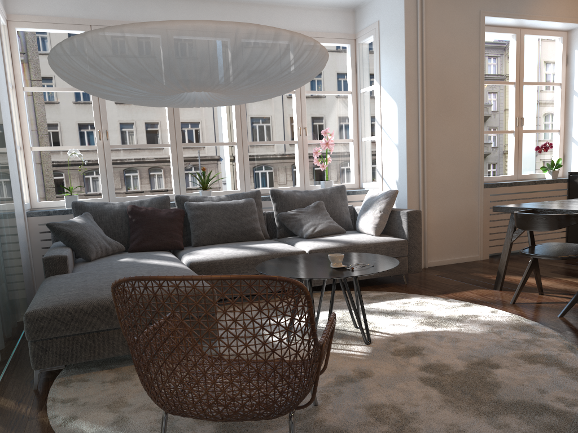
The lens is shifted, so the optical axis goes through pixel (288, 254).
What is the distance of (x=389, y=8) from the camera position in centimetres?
492

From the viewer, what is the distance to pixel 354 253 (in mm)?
3265

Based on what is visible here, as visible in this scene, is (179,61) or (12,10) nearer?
(179,61)

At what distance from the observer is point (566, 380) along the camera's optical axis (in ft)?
7.43

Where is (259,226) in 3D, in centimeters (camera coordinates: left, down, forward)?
(27, -25, 455)

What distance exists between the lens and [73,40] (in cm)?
215

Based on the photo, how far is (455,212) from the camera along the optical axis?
5.20 m

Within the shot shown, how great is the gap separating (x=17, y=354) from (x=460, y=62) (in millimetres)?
4641

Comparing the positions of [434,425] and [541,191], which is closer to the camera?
[434,425]

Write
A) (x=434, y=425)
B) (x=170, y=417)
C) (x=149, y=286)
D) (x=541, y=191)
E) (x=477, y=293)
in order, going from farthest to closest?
1. (x=541, y=191)
2. (x=477, y=293)
3. (x=170, y=417)
4. (x=434, y=425)
5. (x=149, y=286)

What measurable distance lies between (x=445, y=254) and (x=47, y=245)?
3.85 metres

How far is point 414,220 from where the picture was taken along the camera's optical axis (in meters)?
4.34

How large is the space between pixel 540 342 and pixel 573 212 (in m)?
1.07

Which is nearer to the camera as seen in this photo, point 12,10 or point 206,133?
point 12,10

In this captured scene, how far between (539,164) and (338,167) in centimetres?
1935

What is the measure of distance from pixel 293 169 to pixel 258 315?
51614 millimetres

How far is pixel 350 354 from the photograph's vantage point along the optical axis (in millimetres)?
2737

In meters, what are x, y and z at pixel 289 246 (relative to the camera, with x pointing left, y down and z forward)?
(-0.01, -0.07, 4.17)

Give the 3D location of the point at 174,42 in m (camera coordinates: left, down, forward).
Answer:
(0.47, -0.88, 2.06)

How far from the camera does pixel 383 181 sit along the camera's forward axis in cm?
535

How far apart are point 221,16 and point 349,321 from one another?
3.47 m

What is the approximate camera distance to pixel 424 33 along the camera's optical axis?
15.6 ft

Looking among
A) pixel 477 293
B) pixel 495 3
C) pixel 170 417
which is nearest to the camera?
pixel 170 417
